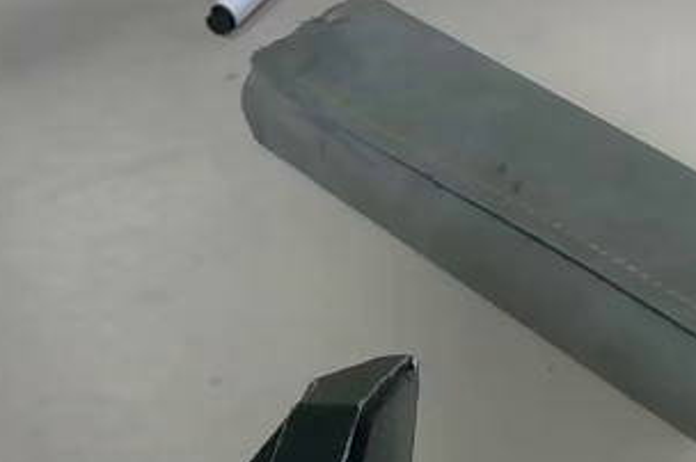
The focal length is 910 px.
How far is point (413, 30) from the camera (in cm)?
24.3
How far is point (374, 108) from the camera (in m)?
0.223
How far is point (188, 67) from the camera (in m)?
0.259
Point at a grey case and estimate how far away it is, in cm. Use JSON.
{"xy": [621, 255], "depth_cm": 19.6}
